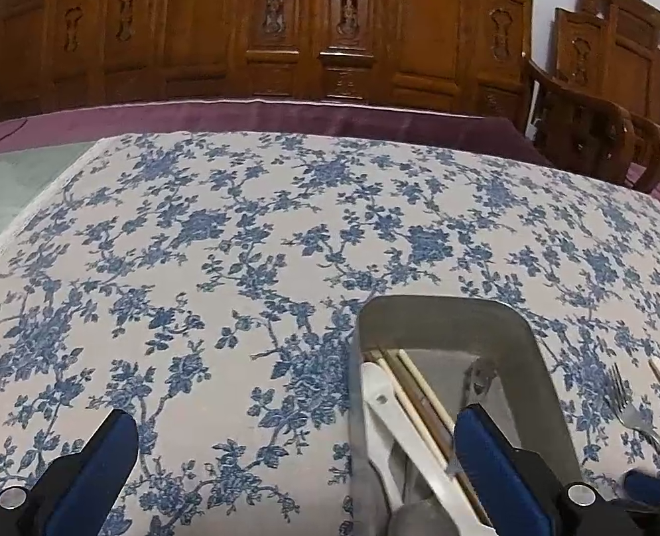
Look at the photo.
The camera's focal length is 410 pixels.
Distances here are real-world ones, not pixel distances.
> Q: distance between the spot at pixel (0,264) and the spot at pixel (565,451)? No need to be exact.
518 mm
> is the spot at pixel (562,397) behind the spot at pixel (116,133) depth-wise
no
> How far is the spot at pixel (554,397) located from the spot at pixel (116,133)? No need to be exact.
1057 mm
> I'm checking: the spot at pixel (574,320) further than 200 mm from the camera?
yes
